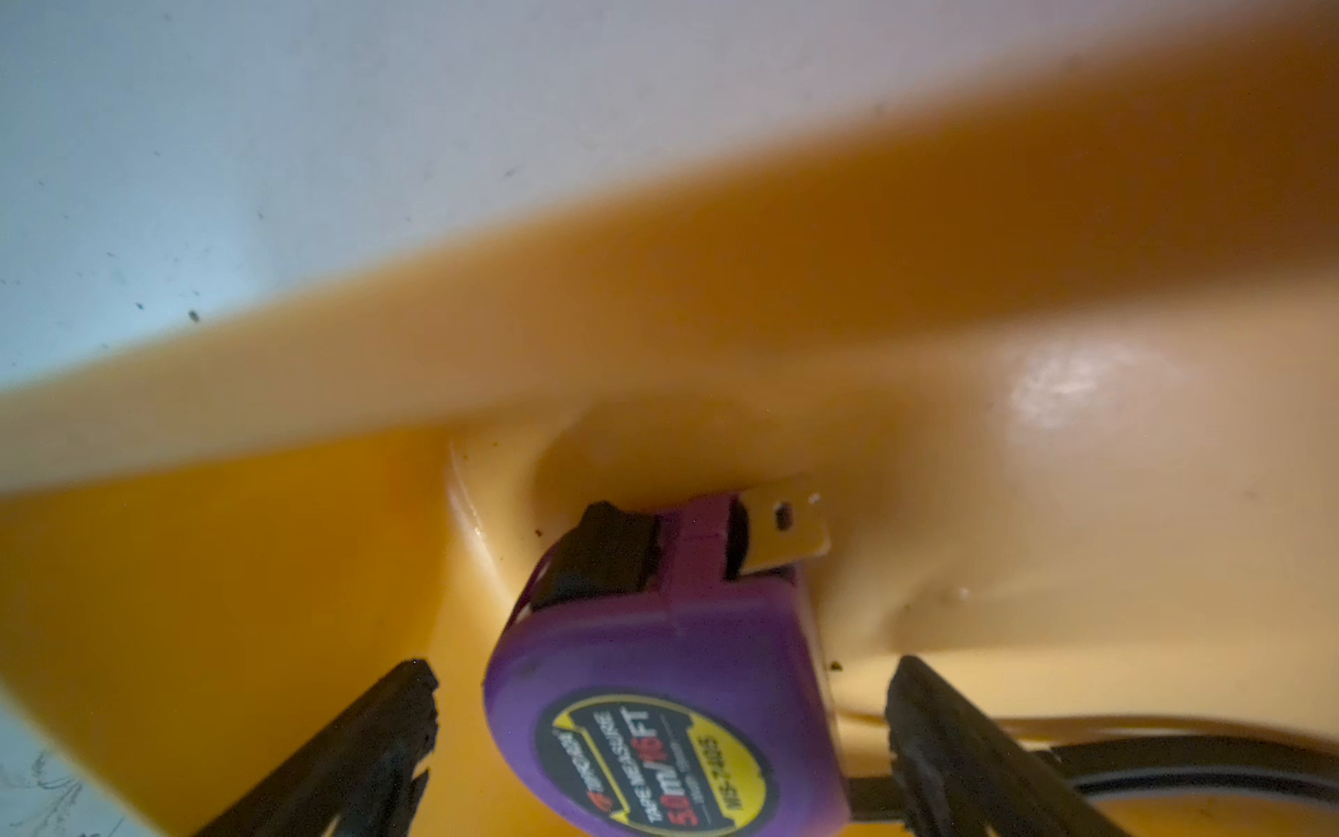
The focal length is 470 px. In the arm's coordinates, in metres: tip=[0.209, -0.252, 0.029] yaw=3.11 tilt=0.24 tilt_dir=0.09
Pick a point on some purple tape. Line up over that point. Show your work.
Purple tape: at (653, 755)
Where the gripper would land: (662, 678)
Gap right in the picture ≈ 0.001 m
Gap up in the picture ≈ 0.001 m
Picture right, in the arm's axes = (cos(yaw), sin(yaw)) = (cos(3.11), sin(3.11)) = (-1.000, 0.032)
Picture up, in the arm's axes = (-sin(yaw), cos(yaw)) = (-0.032, -1.000)
Move = gap right × picture right + gap up × picture up = 0.001 × (-1.000, 0.032) + 0.001 × (-0.032, -1.000) = (-0.001, -0.001) m
New position = tip + move = (0.209, -0.252) + (-0.001, -0.001) = (0.208, -0.253) m
Distance to move = √((-0.001)² + (-0.001)²) = 0.001 m
Lined up already (within 0.02 m)? 0.001 < 0.02, so yes
